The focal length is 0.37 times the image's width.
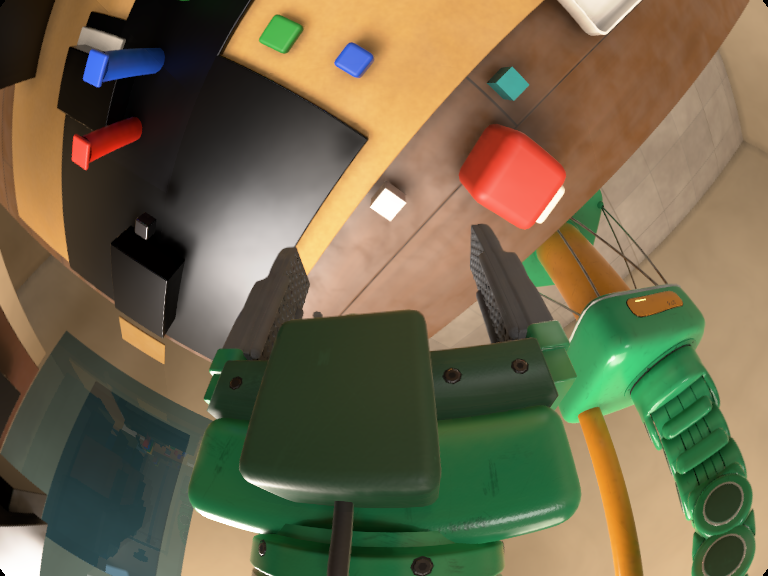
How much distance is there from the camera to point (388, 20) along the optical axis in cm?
16.0

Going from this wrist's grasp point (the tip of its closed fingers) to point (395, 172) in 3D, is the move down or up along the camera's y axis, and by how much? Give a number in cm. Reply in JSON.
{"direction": "up", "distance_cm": 9.4}

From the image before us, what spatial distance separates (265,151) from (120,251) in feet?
0.74

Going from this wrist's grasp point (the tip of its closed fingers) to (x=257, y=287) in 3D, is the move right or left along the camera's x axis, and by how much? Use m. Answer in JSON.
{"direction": "left", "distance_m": 0.060}

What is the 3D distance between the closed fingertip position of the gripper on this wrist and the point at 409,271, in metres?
0.18

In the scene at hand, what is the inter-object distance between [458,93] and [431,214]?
12.7 cm

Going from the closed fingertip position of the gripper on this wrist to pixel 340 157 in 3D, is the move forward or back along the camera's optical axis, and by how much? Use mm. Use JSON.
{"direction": "forward", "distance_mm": 77}

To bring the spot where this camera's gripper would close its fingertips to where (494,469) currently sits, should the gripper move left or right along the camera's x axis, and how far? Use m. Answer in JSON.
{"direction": "right", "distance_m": 0.022}

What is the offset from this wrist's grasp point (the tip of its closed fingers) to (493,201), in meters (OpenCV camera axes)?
(0.085, -0.050, 0.049)

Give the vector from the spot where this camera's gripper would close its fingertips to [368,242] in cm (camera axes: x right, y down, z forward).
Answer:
(-1.8, -3.2, 15.6)

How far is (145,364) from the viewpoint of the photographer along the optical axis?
108.8 cm

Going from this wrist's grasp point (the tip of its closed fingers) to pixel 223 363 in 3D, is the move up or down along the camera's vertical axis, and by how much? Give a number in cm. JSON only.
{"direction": "down", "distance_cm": 4.5}

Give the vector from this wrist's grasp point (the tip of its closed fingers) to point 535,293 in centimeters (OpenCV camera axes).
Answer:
(5.6, 2.0, -6.1)

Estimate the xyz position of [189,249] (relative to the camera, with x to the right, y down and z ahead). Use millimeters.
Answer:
(-239, -47, 294)

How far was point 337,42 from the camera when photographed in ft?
0.57

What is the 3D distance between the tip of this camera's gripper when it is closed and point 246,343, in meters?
0.09

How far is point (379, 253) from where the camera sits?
0.32 m

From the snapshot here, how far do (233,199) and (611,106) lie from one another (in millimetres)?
413

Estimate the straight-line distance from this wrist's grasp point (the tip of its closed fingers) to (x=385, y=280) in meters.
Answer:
0.19

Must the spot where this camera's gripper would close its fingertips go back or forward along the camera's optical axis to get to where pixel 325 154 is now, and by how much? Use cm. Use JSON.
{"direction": "forward", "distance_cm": 7.4}
